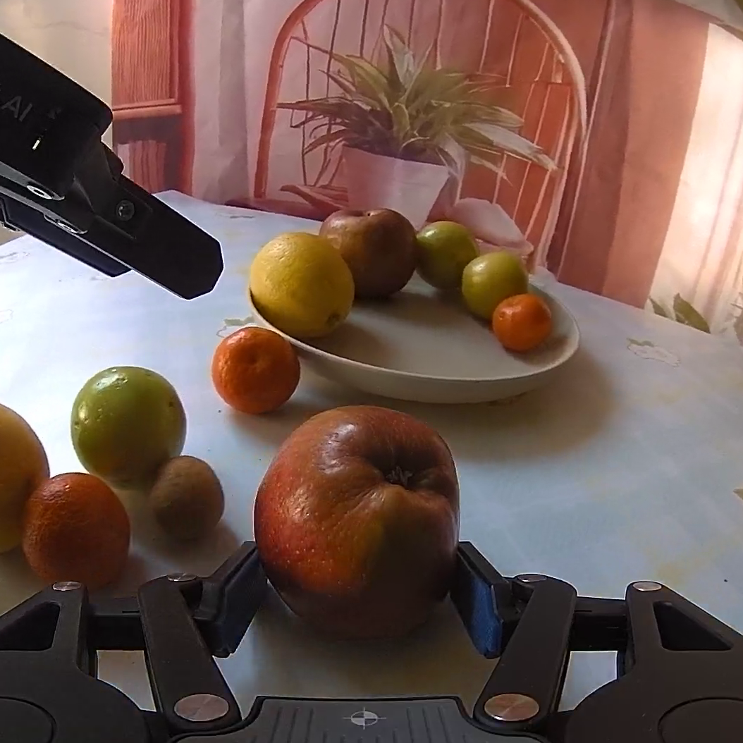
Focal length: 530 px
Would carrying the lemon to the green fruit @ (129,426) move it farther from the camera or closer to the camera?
closer
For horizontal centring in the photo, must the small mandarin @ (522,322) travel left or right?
left
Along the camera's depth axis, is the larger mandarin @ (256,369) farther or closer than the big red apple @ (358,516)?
farther
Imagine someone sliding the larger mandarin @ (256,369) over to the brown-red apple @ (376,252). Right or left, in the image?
right
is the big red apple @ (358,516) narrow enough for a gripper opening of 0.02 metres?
no
